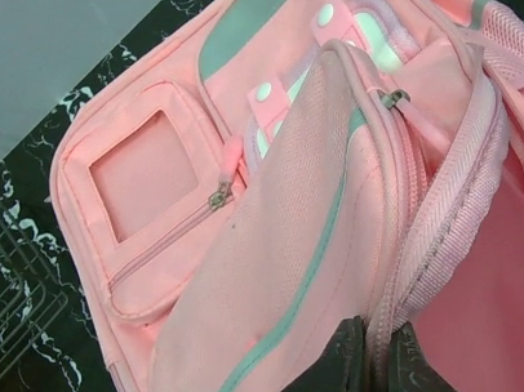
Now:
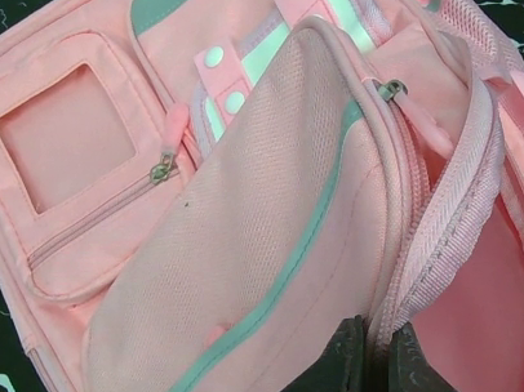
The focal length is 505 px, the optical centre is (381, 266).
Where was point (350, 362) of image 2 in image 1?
on the gripper
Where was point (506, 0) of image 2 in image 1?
out of view
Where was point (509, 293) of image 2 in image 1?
out of view
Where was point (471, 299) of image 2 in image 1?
[517, 338]
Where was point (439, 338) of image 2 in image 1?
[483, 377]
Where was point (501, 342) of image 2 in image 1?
out of view
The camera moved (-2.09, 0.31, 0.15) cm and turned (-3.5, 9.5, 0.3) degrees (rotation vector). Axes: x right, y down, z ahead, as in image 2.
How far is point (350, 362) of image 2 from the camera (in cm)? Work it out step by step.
Match in image 1: it moves with the camera, so can't triangulate
Estimated depth ≈ 10.5 cm
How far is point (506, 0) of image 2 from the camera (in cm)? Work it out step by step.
Match in image 1: out of view, so can't triangulate
Estimated depth ≈ 43.5 cm
